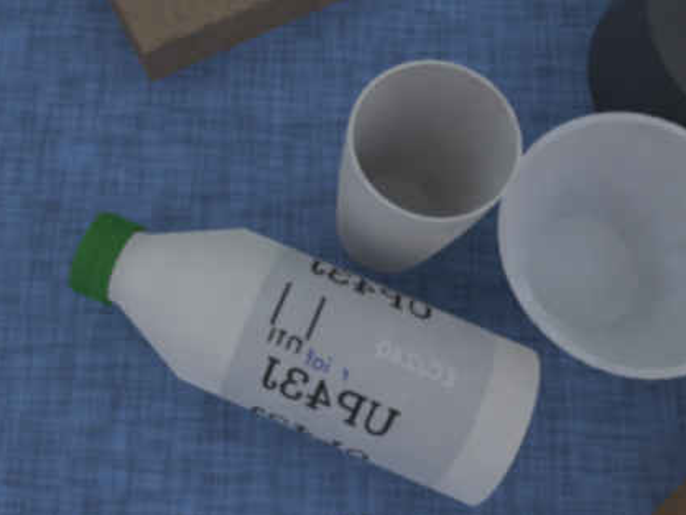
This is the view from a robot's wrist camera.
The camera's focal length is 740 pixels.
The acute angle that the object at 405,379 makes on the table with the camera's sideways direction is 22°.
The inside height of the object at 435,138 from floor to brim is 76 millimeters.
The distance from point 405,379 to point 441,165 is 90 millimeters.
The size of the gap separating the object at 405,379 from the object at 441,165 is 11 millimeters.
